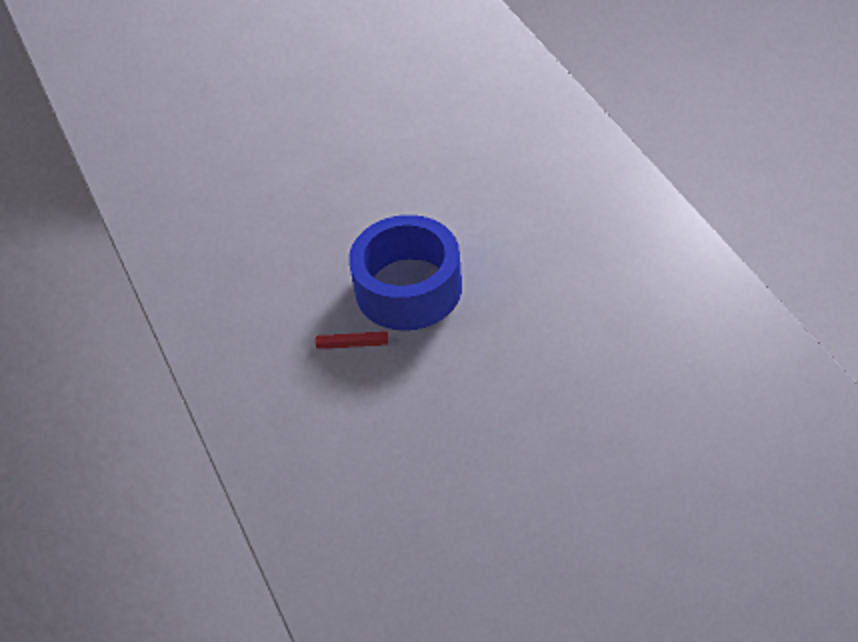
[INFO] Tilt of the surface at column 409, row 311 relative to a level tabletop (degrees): 90
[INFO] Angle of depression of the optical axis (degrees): 50
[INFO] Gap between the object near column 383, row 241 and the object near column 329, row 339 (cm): 1.0
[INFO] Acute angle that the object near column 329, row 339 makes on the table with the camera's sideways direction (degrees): 1
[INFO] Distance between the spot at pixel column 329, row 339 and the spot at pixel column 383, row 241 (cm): 11.1
